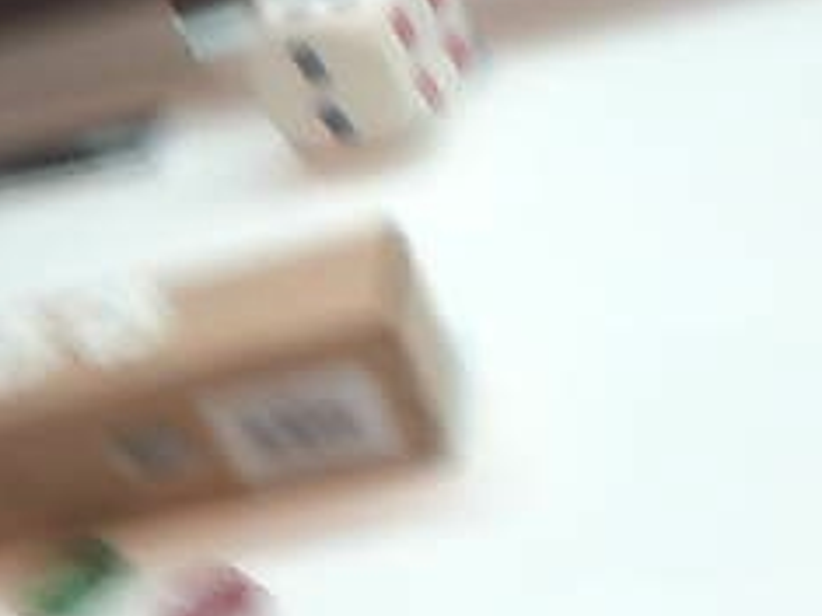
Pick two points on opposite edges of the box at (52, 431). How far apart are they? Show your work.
Real size ≈ 8.7 cm
Opposite edges: (26, 309), (75, 535)
Apparent size = √((75 - 26)² + (535 - 309)²) = 231 px
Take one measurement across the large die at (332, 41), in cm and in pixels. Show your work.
Real size ≈ 10.7 cm
Opposite edges: (250, 62), (464, 9)
Apparent size = √((464 - 250)² + (62 - 9)²) = 220 px
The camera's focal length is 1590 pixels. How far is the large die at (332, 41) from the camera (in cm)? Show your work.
Depth = focal length · real size / apparent size = 1590 · 10.7 / 220 = 77.3 cm
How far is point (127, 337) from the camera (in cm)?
56.1
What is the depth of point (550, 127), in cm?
71.8
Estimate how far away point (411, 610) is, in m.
0.492
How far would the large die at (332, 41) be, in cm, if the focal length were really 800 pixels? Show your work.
Depth = focal length · real size / apparent size = 800 · 10.7 / 220 = 38.9 cm
